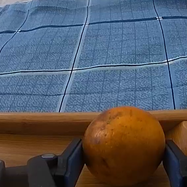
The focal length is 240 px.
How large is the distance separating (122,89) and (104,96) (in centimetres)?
2.0

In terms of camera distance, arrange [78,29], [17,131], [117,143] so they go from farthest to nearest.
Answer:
[78,29] > [17,131] > [117,143]

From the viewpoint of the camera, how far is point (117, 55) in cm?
28.7

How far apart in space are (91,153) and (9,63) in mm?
215

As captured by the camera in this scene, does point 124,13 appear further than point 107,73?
Yes

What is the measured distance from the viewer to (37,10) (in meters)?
0.402

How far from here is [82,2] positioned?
413mm

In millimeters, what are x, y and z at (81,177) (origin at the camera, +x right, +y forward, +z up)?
(-9, 170, -60)

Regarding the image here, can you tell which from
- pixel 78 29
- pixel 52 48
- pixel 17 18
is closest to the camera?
pixel 52 48

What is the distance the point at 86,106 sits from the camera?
0.777 ft

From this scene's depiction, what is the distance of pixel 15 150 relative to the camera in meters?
0.194

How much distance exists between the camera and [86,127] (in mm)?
193

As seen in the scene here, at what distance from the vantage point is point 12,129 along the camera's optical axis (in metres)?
0.204

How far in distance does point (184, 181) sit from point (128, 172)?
0.038 meters

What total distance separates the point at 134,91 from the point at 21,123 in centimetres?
11.4

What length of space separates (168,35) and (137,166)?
0.232 metres

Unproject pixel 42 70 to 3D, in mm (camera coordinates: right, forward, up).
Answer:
(-59, 284, 27)

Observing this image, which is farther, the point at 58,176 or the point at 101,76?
the point at 101,76

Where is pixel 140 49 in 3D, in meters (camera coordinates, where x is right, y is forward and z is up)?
(0.056, 0.291, 0.053)

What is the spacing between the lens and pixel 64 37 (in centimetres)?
32.9

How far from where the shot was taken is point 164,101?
0.225 metres

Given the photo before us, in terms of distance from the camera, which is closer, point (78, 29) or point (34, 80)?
point (34, 80)

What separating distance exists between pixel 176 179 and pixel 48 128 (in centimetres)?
12.7
